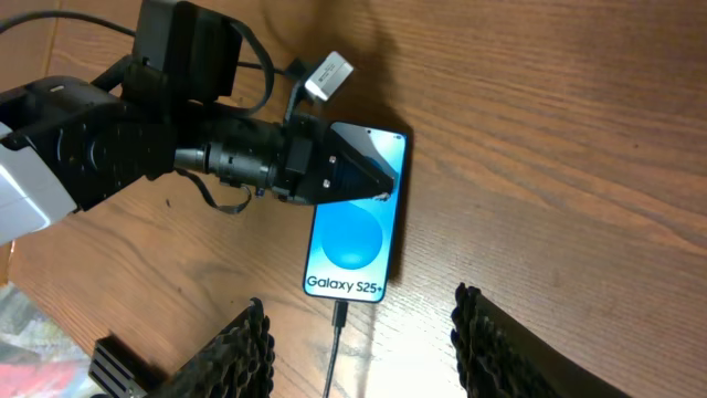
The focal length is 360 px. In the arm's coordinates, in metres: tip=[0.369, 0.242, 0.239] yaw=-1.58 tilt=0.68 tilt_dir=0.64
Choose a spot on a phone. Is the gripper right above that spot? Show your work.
Phone: at (355, 224)
Where the gripper would land: (474, 262)
Gap right in the picture ≈ -0.097 m
Gap up in the picture ≈ 0.032 m
Picture right, in the arm's axes = (cos(yaw), sin(yaw)) = (cos(-1.58), sin(-1.58)) = (-0.009, -1.000)
Picture up, in the arm's axes = (-sin(yaw), cos(yaw)) = (1.000, -0.009)
Move = gap right × picture right + gap up × picture up = -0.097 × (-0.009, -1.000) + 0.032 × (1.000, -0.009) = (0.033, 0.097) m
Goal = tip + move = (0.369, 0.242) + (0.033, 0.097) = (0.402, 0.339) m
Distance to move = √(0.033² + 0.097²) = 0.102 m
Lined up (within 0.02 m)? 0.102 ≥ 0.02, so no
